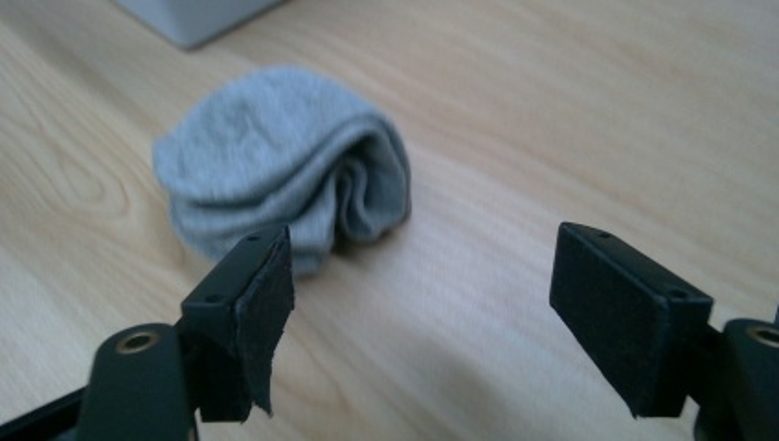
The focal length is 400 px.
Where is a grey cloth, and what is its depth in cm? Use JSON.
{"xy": [282, 153], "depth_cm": 12.4}
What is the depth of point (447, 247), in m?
0.155
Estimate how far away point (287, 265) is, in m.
0.090
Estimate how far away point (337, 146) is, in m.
0.120
